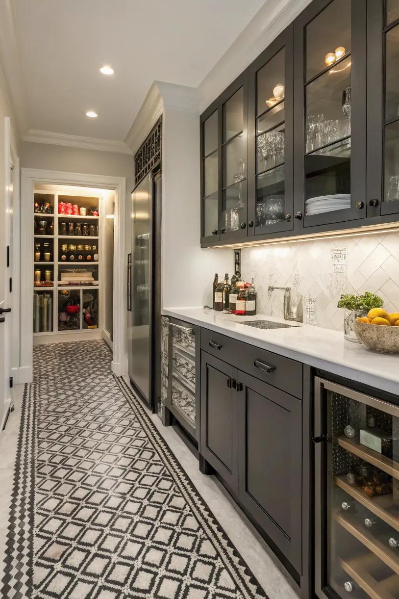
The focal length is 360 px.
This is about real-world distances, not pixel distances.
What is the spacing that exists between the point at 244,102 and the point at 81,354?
14.1 ft

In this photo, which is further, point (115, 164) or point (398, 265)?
point (115, 164)

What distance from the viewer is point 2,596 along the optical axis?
1.43 metres

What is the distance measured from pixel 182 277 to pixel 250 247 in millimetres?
621

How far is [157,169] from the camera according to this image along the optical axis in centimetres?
313

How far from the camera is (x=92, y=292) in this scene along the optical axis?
6.57 metres

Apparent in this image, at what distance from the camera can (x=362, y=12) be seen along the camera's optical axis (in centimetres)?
143

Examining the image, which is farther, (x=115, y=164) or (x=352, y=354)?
(x=115, y=164)

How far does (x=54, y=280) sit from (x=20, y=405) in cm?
316

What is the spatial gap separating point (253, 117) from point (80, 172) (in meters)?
2.53

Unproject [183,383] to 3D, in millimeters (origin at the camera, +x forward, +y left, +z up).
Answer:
(2620, 124, -597)

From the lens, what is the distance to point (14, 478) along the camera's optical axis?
224cm

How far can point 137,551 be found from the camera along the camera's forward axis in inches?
66.6

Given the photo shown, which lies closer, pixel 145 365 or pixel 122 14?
pixel 122 14

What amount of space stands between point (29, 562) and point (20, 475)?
30.8 inches

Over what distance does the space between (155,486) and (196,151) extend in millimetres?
2557

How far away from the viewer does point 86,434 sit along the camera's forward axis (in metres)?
2.86

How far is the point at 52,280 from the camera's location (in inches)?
245

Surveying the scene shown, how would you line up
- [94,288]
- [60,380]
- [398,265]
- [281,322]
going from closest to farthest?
[398,265]
[281,322]
[60,380]
[94,288]

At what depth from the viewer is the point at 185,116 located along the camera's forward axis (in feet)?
9.81

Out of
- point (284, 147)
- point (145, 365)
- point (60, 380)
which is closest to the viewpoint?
point (284, 147)

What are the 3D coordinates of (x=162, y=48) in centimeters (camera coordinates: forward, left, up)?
(235, 25, 173)

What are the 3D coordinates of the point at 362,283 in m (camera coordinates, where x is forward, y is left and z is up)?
(1.87, -0.83, 0.09)
